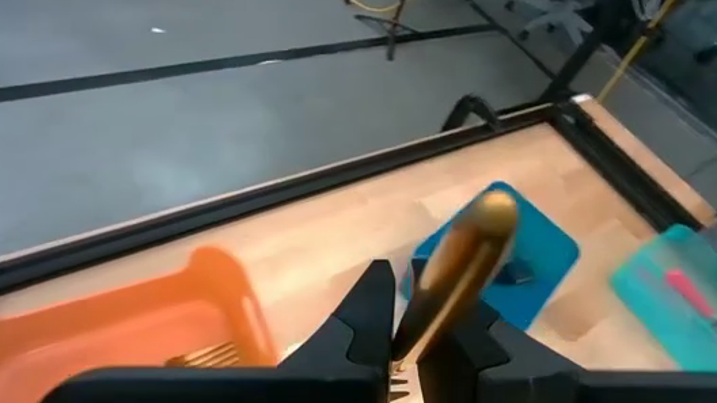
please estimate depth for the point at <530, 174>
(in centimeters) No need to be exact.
66 centimeters
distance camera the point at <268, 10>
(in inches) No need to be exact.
90 inches
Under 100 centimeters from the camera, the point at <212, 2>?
No
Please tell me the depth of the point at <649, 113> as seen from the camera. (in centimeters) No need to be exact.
282 centimeters
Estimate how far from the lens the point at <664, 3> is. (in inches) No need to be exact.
75 inches
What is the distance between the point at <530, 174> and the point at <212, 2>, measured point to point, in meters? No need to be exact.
2.07 meters
